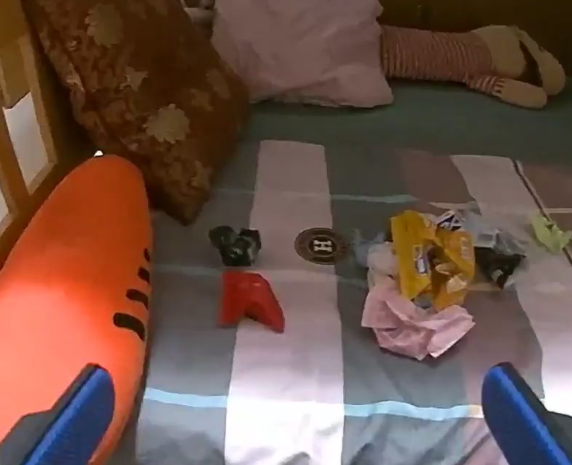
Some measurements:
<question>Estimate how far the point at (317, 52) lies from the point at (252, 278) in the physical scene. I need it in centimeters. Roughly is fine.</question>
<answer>I get 75 cm.</answer>
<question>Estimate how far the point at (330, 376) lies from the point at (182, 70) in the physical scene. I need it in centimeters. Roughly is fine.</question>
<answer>I get 58 cm.</answer>
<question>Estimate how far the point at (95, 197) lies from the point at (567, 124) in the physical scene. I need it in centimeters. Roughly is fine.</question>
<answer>I get 126 cm.</answer>
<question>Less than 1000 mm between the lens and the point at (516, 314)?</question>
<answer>Yes.</answer>
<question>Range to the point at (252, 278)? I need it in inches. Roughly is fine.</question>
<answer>22 in from the camera.</answer>
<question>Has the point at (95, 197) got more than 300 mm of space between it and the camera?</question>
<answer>Yes.</answer>
